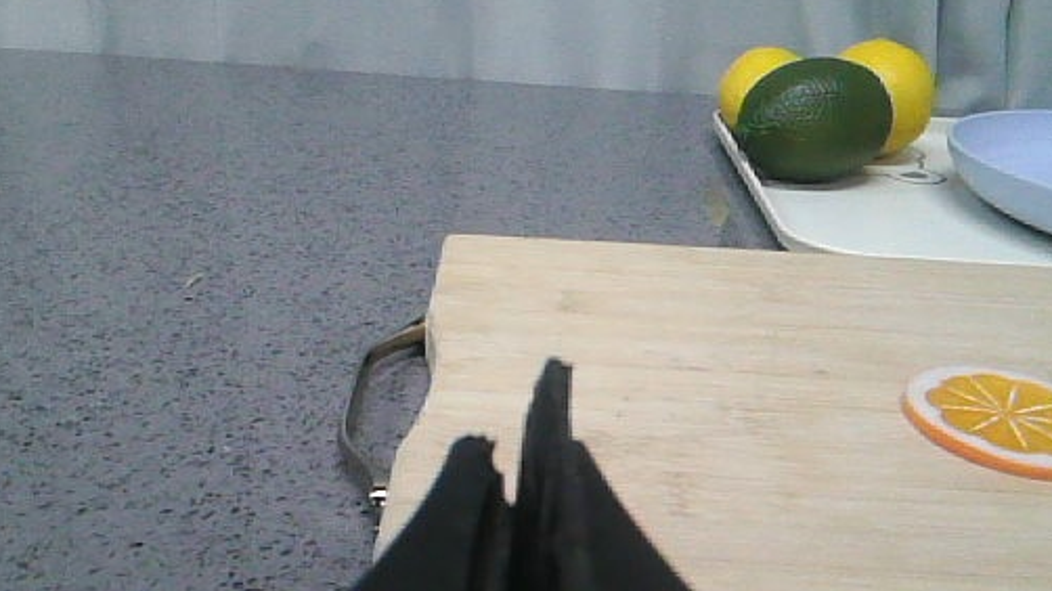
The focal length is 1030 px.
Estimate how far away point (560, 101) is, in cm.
71.7
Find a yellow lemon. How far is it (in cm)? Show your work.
Position in the image: (902, 72)
Endpoints: (876, 39), (918, 135)
Size in the image = sqrt((918 - 876)^2 + (135 - 39)^2) = 105 px
Actual size: about 6.2 cm
Distance from the camera = focal length * actual size / size in the image = 1030 * 6.2 / 105 = 60.8 cm
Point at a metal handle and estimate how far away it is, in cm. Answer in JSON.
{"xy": [409, 336], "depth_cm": 34.3}
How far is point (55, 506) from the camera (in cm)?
25.8
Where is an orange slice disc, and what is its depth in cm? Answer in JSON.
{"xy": [1019, 424], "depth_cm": 29.0}
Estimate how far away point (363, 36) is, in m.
0.749
